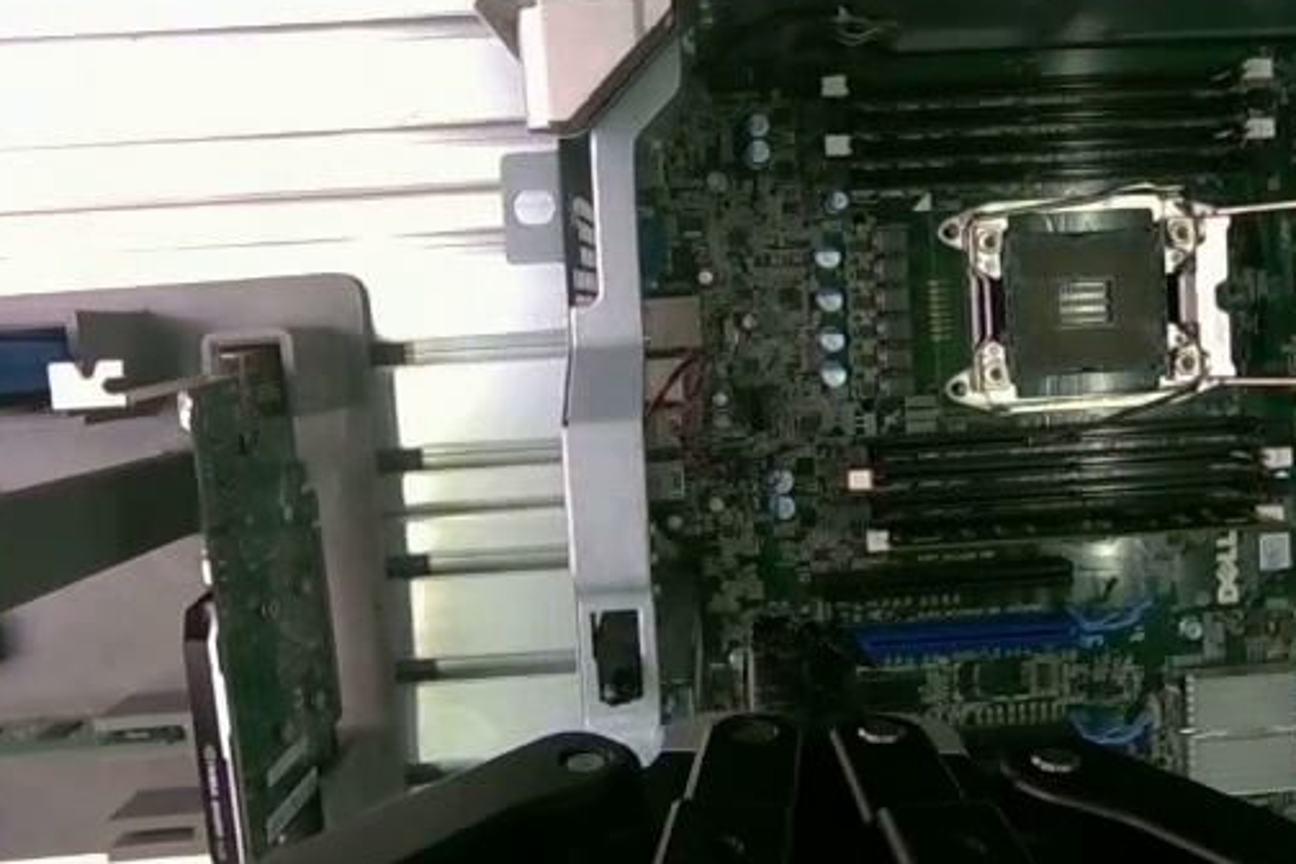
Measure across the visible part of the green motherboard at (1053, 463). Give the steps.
Actual size ≈ 24.2 cm
Edge pixels: (1048, 53), (1057, 724)
Size in the image = √((1057 − 1048)² + (724 − 53)²) = 671 px
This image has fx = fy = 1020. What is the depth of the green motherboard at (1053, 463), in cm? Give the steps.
Depth = focal length × actual size ÷ size in the image = 1020 × 24.2 ÷ 671 = 36.8 cm
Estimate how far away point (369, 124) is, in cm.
37.2
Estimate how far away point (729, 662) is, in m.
0.36
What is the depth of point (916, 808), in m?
0.09
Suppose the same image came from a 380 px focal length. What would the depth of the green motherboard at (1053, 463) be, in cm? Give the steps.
Depth = focal length × actual size ÷ size in the image = 380 × 24.2 ÷ 671 = 13.7 cm
